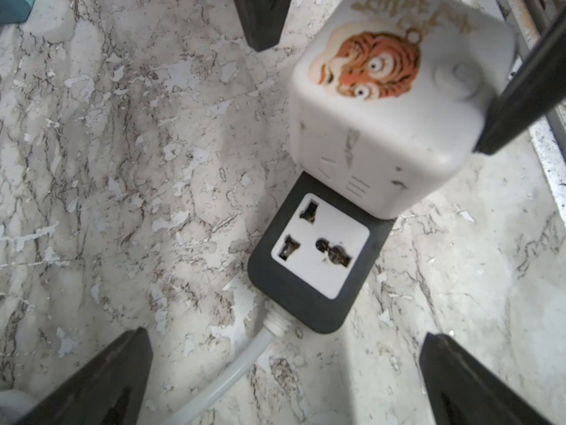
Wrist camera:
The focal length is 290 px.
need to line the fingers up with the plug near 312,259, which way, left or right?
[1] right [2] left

[1]

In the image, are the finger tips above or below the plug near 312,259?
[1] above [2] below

[2]

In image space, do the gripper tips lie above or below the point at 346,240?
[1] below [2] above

[1]

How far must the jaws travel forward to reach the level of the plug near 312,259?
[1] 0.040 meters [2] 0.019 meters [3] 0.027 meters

[1]

